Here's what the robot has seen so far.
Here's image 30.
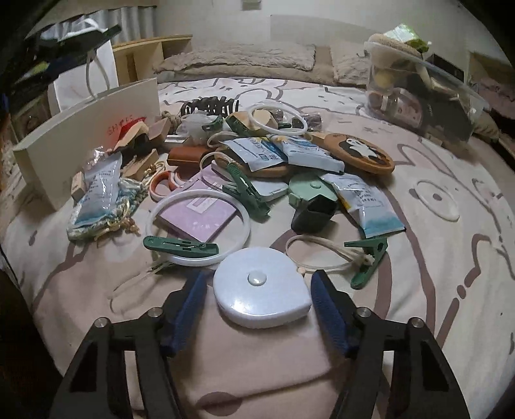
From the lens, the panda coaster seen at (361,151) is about 20.6 centimetres away.
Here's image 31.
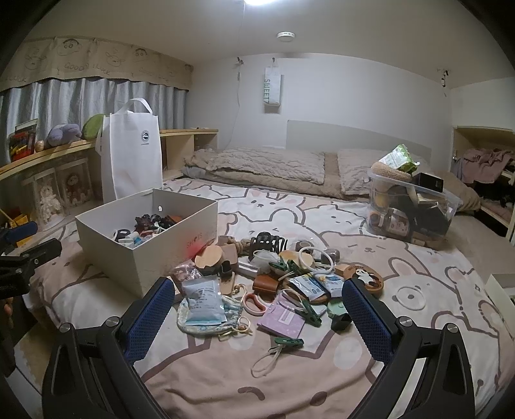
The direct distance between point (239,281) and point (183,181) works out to 81.6 centimetres.
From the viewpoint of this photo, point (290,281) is 35.2 centimetres away.
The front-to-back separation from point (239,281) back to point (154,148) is 26.3 centimetres.
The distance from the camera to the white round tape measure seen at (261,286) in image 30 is 10.4 centimetres.
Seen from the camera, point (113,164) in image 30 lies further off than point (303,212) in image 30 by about 4.8 centimetres.
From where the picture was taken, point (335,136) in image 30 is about 22.9 centimetres away.
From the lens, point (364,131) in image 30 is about 32.3 centimetres away.
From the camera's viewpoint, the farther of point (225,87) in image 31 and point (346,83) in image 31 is point (225,87) in image 31.
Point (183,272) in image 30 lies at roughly 12.7 centimetres from the camera.
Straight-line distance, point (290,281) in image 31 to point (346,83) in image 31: 140.8 centimetres.
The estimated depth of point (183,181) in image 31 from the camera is 102.7 centimetres.
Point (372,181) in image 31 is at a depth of 61.1 centimetres.
